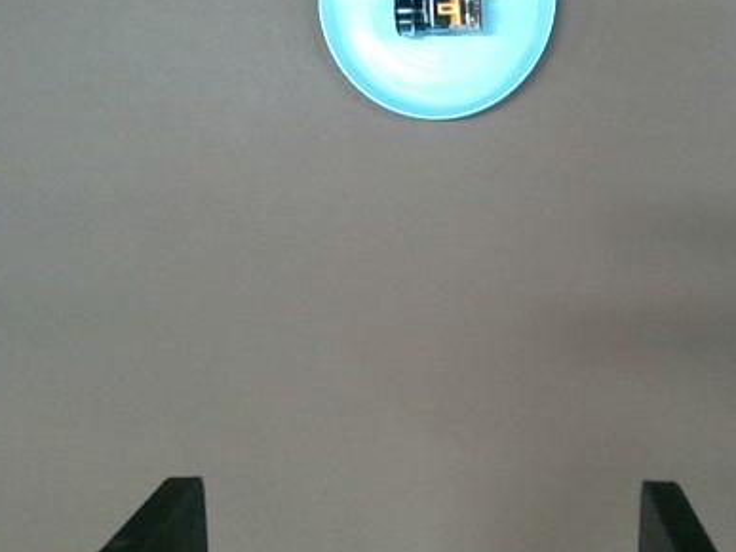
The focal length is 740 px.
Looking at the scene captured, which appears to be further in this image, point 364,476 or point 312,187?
point 364,476

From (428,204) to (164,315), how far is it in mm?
253

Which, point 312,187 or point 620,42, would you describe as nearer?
point 620,42

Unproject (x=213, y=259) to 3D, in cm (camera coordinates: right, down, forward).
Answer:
(-13.0, -1.5, 65.7)

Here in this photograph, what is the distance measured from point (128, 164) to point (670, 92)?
454 mm

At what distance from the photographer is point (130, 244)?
0.67 metres

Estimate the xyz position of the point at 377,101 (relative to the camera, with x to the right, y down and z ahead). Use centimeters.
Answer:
(0.8, -13.8, 58.5)

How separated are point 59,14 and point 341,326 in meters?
0.35

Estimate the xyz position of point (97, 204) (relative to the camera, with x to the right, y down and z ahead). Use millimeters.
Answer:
(-229, -62, 666)

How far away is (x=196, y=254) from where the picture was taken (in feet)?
2.16

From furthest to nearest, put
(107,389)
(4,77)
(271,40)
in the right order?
(107,389)
(4,77)
(271,40)

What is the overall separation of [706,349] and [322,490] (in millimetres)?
360

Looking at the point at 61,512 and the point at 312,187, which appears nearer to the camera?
the point at 312,187

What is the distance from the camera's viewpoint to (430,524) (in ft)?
2.20

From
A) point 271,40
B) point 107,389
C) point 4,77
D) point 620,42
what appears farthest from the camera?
point 107,389

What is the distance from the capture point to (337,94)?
1.990 feet

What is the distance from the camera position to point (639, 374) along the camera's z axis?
605mm

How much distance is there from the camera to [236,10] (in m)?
0.61

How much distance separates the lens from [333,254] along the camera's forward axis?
25.00 inches

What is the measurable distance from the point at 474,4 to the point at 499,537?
1.495 ft

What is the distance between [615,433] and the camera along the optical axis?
0.62 m

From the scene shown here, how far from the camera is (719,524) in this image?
61.8 cm

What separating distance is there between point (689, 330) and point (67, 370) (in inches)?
21.58
